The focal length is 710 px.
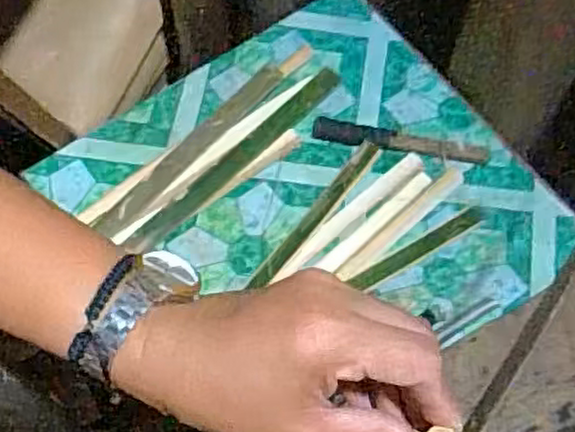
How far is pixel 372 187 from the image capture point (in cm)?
70.7

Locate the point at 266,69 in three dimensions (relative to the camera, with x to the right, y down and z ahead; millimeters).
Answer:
(-23, -148, 740)

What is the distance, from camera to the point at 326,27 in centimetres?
78.6

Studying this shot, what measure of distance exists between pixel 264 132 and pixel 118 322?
1.478ft

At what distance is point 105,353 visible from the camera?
28.8 cm

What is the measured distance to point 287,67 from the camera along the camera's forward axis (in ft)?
2.44

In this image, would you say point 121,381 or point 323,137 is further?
point 323,137

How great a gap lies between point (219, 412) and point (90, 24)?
56.6 cm

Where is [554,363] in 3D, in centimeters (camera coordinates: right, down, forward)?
(23.3, 13.0, 64.4)

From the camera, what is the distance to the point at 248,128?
0.72m

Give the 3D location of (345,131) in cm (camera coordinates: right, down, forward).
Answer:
(5.7, -8.5, 73.7)

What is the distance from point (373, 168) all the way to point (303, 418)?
0.46 metres

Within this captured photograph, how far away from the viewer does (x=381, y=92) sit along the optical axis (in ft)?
2.52

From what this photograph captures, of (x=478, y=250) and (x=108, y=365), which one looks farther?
(x=478, y=250)

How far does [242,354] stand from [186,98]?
1.632ft

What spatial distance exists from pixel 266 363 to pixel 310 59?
1.736 feet

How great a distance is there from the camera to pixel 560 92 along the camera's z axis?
2.420ft

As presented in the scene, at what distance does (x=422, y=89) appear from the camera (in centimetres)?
77.3

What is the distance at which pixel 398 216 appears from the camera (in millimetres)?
695

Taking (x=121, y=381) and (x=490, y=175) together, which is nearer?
(x=121, y=381)

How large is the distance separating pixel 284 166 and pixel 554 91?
275 millimetres
